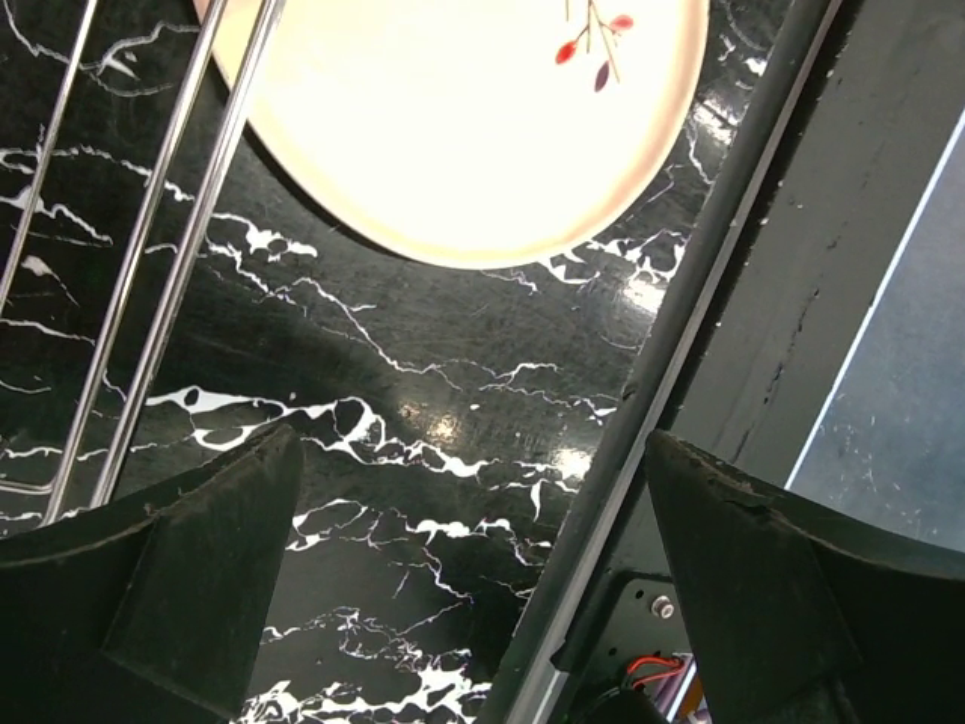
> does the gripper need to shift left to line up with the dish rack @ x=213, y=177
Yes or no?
Yes
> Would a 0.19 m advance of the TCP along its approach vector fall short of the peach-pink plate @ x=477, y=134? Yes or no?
No
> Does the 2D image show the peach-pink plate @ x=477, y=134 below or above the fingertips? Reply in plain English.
The peach-pink plate @ x=477, y=134 appears above the fingertips in the 2D image.
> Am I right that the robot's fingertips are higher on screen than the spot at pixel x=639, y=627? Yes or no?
Yes.
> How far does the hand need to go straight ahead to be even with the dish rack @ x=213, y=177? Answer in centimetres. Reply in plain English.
The approach-axis offset between the TCP and the dish rack @ x=213, y=177 is 8.8 cm.
